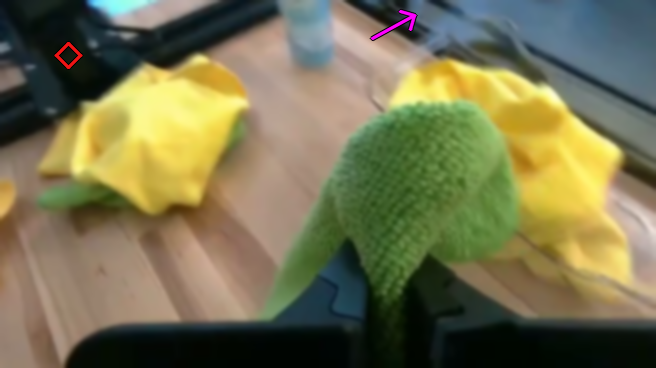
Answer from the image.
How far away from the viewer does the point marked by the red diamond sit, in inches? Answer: The depth is 16.8 inches.
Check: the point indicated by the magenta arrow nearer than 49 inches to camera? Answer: yes
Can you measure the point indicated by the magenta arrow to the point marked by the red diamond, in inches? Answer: Looks like 17.2 inches.
